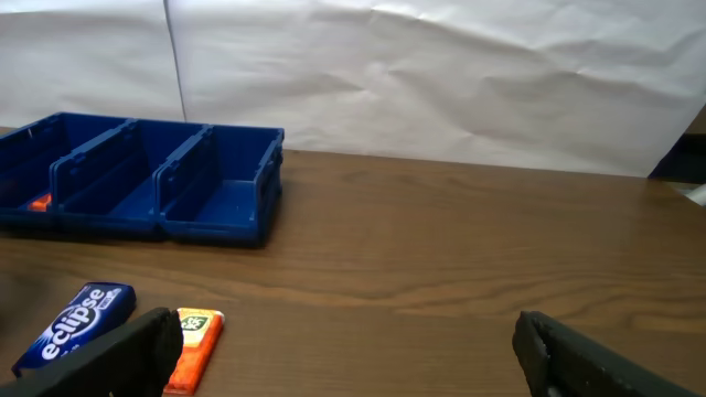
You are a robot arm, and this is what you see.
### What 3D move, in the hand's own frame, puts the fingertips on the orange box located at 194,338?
Left 117 millimetres, down 139 millimetres, forward 110 millimetres.

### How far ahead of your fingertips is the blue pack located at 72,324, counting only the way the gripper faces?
107 millimetres.

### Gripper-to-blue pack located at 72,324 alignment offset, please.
Left 201 millimetres, down 125 millimetres.

